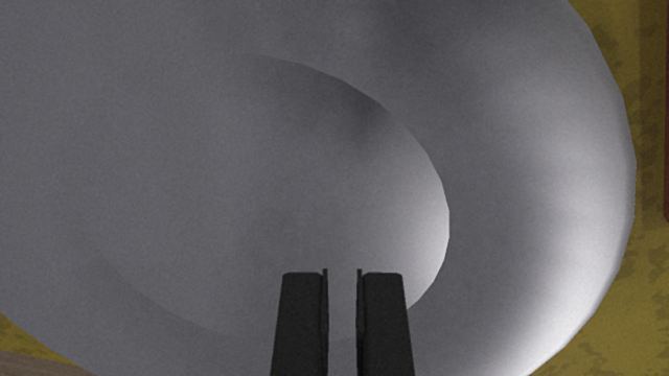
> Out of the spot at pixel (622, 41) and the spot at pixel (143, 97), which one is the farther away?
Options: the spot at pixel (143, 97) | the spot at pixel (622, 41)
the spot at pixel (143, 97)
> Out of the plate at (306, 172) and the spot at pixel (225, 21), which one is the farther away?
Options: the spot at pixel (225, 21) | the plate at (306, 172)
the plate at (306, 172)
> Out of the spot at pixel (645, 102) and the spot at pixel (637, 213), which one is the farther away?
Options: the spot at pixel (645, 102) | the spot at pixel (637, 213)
the spot at pixel (637, 213)
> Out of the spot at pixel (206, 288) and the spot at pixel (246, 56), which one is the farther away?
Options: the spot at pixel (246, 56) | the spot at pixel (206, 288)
the spot at pixel (206, 288)
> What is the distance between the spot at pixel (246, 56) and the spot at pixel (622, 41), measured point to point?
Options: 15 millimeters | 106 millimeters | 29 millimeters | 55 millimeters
106 millimeters
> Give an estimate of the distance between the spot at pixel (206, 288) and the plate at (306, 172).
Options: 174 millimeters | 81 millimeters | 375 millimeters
81 millimeters
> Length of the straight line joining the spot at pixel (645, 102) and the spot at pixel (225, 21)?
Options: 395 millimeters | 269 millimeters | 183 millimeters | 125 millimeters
125 millimeters
